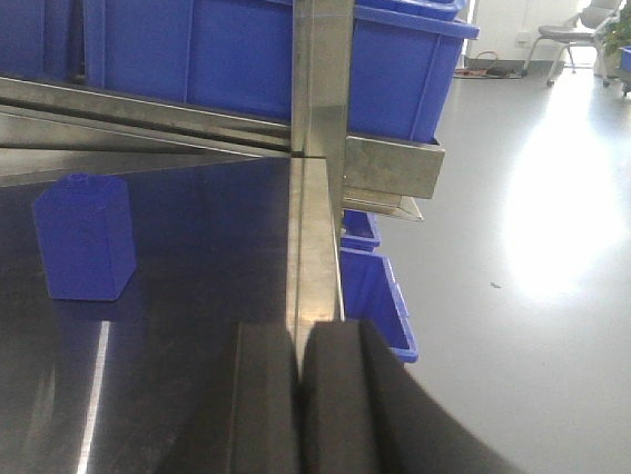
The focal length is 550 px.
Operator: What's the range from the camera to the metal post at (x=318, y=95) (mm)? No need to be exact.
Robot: The distance between the lens and the metal post at (x=318, y=95) is 602 millimetres.
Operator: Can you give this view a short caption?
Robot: Blue block on a dark conveyor
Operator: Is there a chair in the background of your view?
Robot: Yes, there is a chair at the top right.
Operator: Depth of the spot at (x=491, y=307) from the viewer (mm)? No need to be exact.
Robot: Looking through the camera, the spot at (x=491, y=307) is about 1770 millimetres away.
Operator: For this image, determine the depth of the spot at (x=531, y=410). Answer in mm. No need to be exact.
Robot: From the viewpoint of this photo, the spot at (x=531, y=410) is 1385 millimetres away.
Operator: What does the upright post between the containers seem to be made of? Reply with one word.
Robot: Metal
